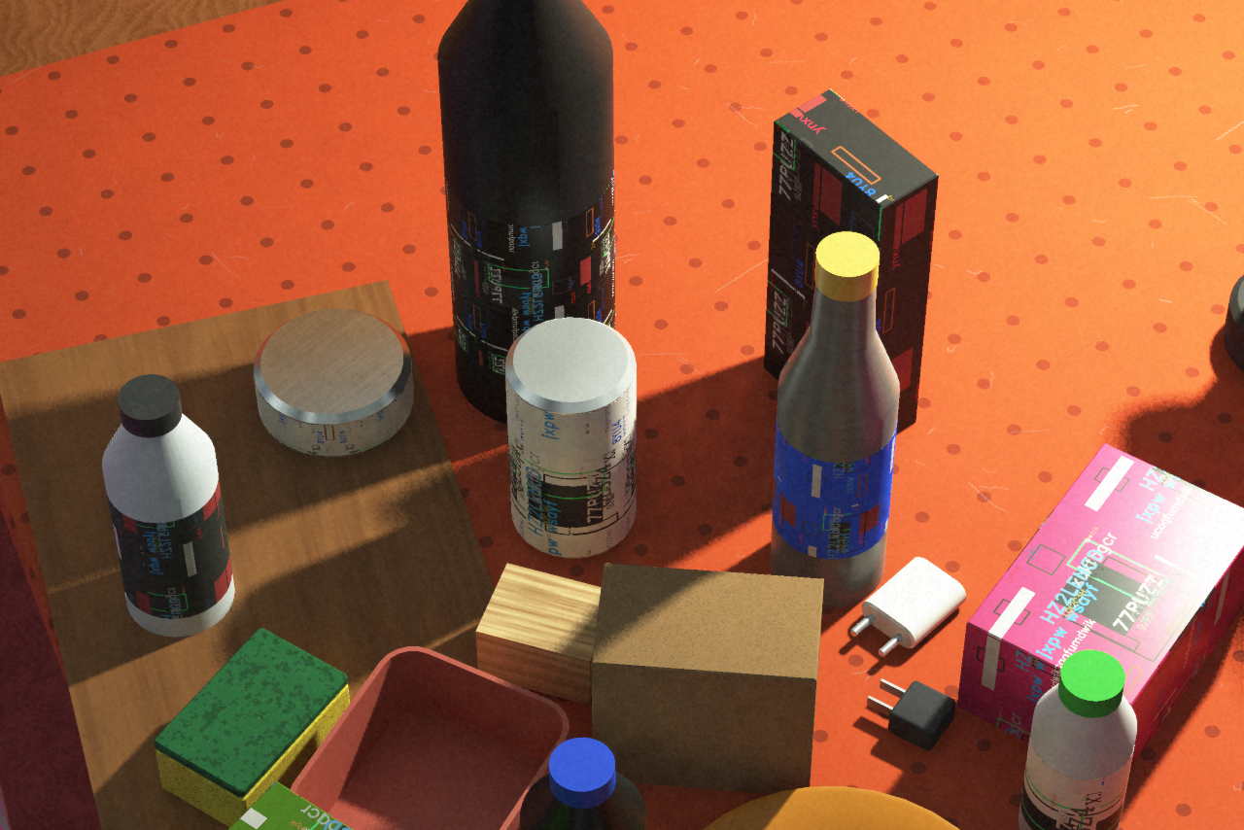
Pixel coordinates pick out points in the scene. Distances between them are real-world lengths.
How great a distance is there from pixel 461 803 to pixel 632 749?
0.089 metres

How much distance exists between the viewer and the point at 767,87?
2.003m

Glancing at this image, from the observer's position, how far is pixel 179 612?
171.1 cm

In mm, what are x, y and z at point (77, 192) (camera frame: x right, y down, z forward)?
(-316, -129, 1946)

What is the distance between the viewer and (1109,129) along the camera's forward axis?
1.978 meters

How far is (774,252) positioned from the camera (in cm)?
177.8

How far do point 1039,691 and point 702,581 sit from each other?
17.6 cm

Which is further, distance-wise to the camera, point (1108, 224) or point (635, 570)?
point (1108, 224)

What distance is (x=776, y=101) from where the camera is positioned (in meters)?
1.995

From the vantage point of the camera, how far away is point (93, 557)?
69.32 inches

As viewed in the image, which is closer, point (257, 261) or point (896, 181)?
point (896, 181)

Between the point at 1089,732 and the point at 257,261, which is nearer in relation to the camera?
the point at 1089,732

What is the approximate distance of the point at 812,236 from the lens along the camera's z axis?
1737 millimetres

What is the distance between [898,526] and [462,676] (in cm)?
26.7

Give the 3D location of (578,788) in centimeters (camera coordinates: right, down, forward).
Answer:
(-1.9, 16.7, 150.1)

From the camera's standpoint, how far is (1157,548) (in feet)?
5.498

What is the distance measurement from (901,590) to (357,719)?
293mm
